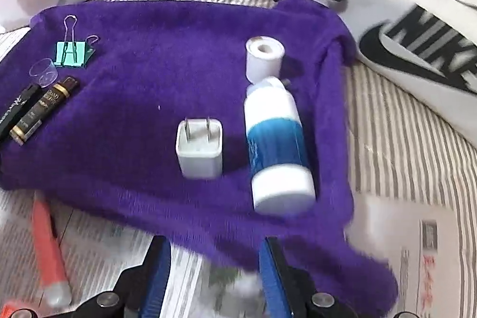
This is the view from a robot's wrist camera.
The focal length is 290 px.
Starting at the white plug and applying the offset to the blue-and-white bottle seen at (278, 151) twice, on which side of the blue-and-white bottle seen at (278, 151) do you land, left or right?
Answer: Right
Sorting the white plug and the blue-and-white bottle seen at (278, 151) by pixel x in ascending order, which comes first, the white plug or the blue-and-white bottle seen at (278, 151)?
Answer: The white plug
